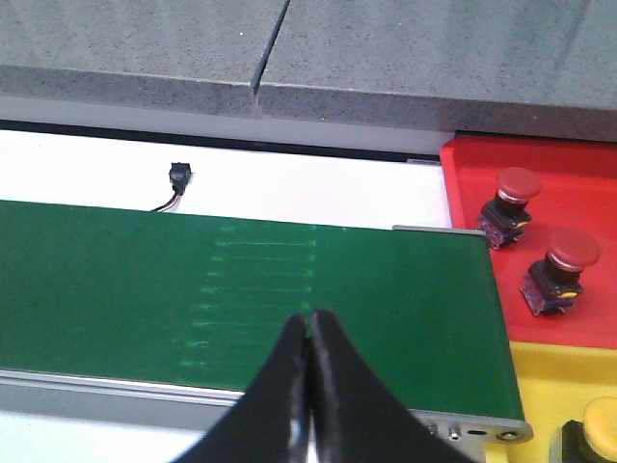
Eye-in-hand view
How far away from the viewer does the red tray at (x=472, y=183) sit? roughly 53.5 centimetres
Tell me by how much the surface at (x=145, y=89) is farther from the camera than the surface at (x=290, y=423). roughly 44.8 centimetres
i need the depth for the yellow tray at (x=549, y=385) roughly 37.2 centimetres
Length of the straight line joining the red tray at (x=472, y=183) and the surface at (x=180, y=290)? roughly 34.8 centimetres
Could you work out the distance between the yellow tray at (x=549, y=385) and the surface at (x=145, y=89)? roughly 47.4 centimetres
The surface at (x=448, y=94) and the surface at (x=180, y=290): which is further from the camera? the surface at (x=448, y=94)
Could you check if the surface at (x=71, y=317) is closer to the camera than 16 centimetres? True or false? false
